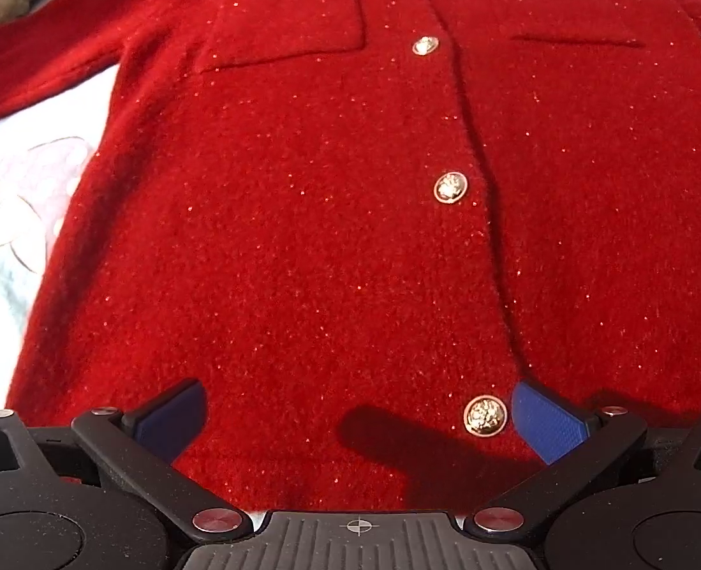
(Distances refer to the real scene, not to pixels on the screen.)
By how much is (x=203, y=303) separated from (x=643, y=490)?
0.20 m

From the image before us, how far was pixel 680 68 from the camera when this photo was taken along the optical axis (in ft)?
0.85

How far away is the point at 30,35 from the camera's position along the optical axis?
361 mm

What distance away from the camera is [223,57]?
0.969ft

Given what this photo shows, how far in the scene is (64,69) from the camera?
329mm

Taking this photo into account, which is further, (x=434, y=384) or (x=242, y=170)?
(x=242, y=170)

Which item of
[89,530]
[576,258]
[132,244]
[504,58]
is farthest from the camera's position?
[504,58]

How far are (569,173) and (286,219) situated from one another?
0.15 metres

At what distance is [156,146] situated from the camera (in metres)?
0.27

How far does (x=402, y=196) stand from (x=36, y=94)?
1.105 feet

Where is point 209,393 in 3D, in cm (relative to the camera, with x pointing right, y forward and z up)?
(-6.3, 20.4, -4.9)

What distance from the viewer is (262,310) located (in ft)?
0.72

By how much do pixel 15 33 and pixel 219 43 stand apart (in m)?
0.28

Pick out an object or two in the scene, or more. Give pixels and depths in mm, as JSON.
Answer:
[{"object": "red sparkly knit cardigan", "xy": [330, 177], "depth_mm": 246}, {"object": "bottom button", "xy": [481, 414], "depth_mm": 186}]

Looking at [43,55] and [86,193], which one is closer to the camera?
[86,193]

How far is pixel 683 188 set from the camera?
0.730 feet

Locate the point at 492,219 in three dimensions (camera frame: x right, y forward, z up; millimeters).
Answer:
(69, 225, 32)

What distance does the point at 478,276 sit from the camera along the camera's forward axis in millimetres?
210
